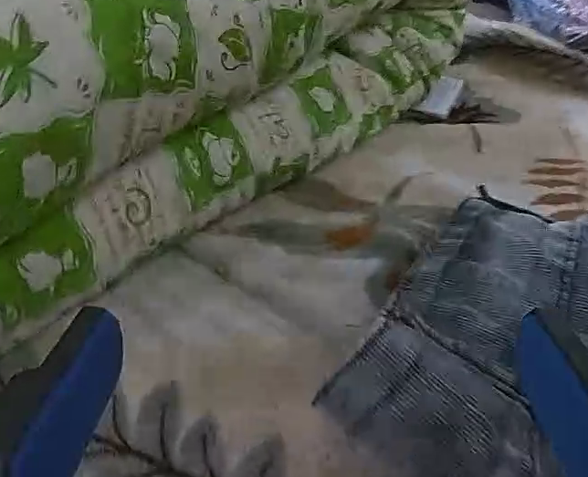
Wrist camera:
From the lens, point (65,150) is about sixteen centimetres away.
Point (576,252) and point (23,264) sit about twenty-three centimetres from each other.
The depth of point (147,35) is seventeen centimetres.
